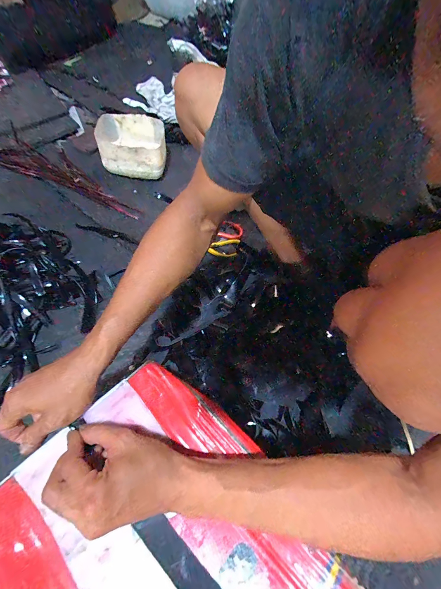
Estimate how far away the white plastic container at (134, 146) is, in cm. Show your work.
Endpoints: (96, 144), (166, 144)
True span ~ 19.8 cm
Apparent span = 166 - 96 = 70 px
Focal length ~ 260 px
Depth = focal length * true span / apparent span = 260 * 19.8 / 70 = 73.5 cm
